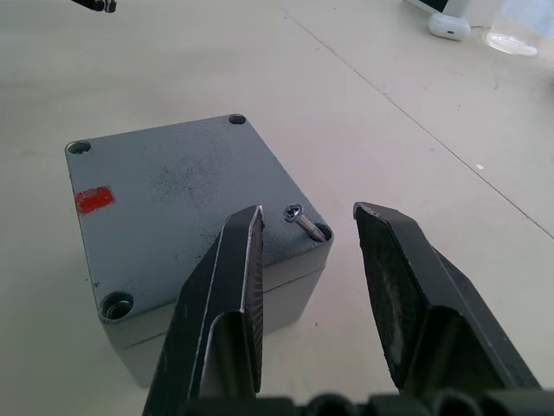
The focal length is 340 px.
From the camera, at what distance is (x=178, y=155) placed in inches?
5.05

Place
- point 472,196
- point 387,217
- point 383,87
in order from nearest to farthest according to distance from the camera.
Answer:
point 387,217 → point 472,196 → point 383,87

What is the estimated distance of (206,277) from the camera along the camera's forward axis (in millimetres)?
69

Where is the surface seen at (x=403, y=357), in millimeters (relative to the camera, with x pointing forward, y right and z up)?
(66, 25, -30)

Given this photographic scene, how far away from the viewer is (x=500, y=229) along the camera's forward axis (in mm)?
215

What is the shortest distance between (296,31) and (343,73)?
10.1 cm

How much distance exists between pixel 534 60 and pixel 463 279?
0.53 meters

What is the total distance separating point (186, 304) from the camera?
0.207 ft

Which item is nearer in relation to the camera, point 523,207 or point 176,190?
point 176,190

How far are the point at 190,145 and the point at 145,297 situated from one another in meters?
0.07

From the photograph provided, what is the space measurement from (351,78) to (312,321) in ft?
0.87

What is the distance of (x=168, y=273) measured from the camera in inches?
3.71

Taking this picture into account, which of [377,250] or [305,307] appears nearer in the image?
[377,250]

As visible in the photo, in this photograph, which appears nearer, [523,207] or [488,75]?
[523,207]

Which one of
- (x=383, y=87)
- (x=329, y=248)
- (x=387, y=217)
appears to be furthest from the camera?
(x=383, y=87)

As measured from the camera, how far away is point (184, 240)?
0.10 metres

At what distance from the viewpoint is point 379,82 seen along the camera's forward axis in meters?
0.33

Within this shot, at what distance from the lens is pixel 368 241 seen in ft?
0.31

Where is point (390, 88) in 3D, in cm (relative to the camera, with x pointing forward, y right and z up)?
(32.7, 11.1, 11.3)

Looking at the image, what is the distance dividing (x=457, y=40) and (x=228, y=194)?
0.46m

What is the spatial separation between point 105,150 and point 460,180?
0.23 metres

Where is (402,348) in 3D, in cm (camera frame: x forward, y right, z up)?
(6.6, 2.5, -2.8)

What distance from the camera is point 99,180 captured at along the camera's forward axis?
0.11 metres
